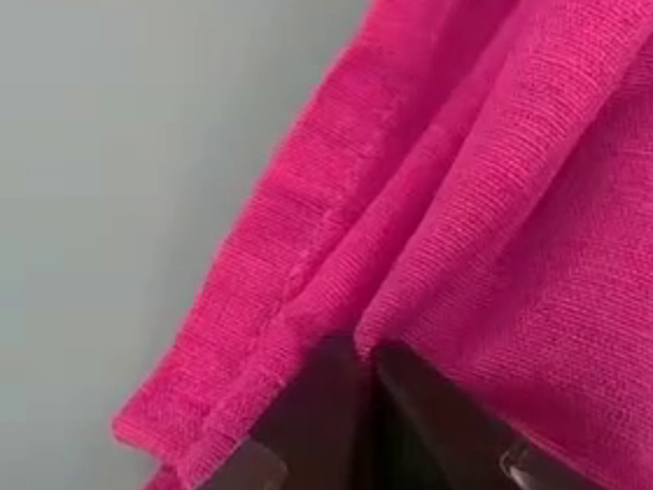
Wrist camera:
(1) From the camera's point of view, which is nearer: the point at (x=530, y=99) or the point at (x=281, y=409)?
Solution: the point at (x=281, y=409)
(2) the point at (x=318, y=488) or the point at (x=302, y=243) nearer to camera
Solution: the point at (x=318, y=488)
(3) Depth of the point at (x=364, y=194) from the viewer?
Solution: approx. 0.126 meters
(4) From where this photo was taken, how far away is the point at (x=462, y=143)?
Solution: approx. 0.122 meters
(5) How far from the point at (x=302, y=243) is the point at (x=462, y=143)?
Solution: approx. 0.030 meters
(6) does the point at (x=299, y=66) exceed 0.08 meters in distance from the camera
(yes/no)
Solution: yes
(7) Straight-line distance, the point at (x=364, y=194) to the point at (x=299, y=66)?
Solution: approx. 0.029 meters
